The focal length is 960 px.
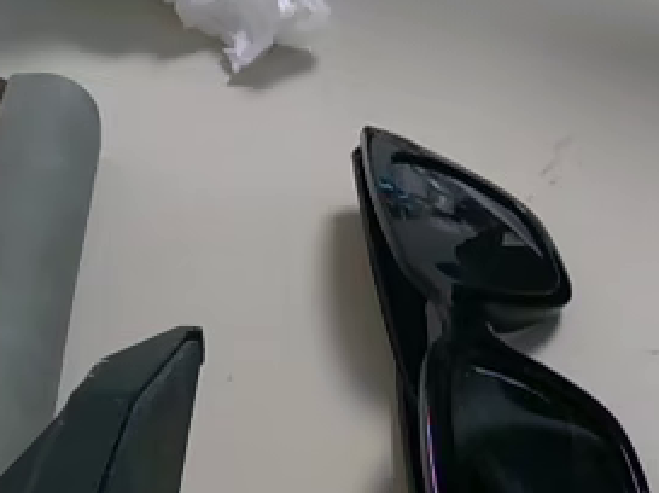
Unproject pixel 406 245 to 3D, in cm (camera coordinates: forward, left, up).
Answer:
(23.3, -1.9, 0.0)

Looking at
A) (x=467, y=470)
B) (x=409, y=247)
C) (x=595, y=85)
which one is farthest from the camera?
(x=595, y=85)

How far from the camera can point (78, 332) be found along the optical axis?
0.797ft

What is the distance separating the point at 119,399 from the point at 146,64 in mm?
253

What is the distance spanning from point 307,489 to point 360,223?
9.2 cm

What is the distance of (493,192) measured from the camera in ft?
0.89

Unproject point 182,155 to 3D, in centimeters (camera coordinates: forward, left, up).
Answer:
(29.9, 4.5, 2.7)

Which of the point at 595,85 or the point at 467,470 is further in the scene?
the point at 595,85

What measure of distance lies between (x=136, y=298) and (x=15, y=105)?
0.209 feet

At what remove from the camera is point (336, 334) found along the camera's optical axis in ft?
0.80

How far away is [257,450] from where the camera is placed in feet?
0.70

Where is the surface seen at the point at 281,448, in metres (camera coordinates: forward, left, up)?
(0.216, 0.011, -0.046)

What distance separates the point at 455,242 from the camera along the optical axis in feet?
0.79

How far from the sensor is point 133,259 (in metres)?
0.26

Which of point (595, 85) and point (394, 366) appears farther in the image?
point (595, 85)

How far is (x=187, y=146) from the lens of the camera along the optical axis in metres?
0.30

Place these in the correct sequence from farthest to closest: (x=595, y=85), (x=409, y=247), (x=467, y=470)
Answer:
1. (x=595, y=85)
2. (x=409, y=247)
3. (x=467, y=470)

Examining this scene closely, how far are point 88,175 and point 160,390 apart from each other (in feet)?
0.57

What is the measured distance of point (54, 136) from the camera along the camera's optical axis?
0.26 meters

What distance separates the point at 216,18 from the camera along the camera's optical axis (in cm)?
35.0

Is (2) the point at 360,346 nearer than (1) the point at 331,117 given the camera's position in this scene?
Yes

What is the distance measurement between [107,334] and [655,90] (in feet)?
0.68

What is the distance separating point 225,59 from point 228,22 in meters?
0.02
